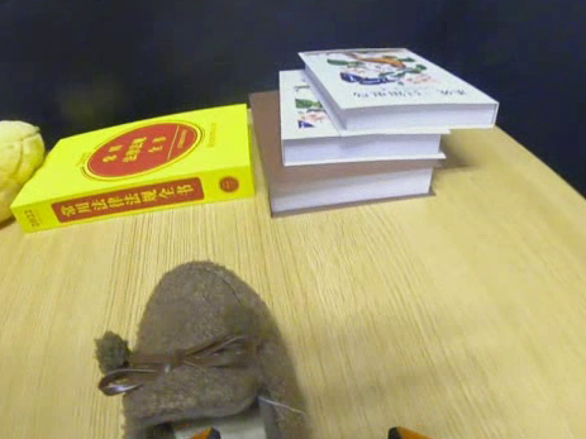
Could you tell me how far apart the yellow book seen at [143, 166] and the wooden table seen at [498, 330] really are? Give it in centimetres. Tell me briefly. Answer: Somewhere around 36.2 centimetres.
Could you tell me how far apart the spot at pixel [147, 148] and the fuzzy brown shoe seen at [210, 357] really are? Give it in centimetres. Tell me briefly. Answer: Somewhere around 34.0 centimetres.
Could you tell me how far apart the spot at pixel [91, 61] and the spot at pixel [381, 368] really are? Give it in centimetres. Tell me briefly. Answer: Somewhere around 63.3 centimetres.
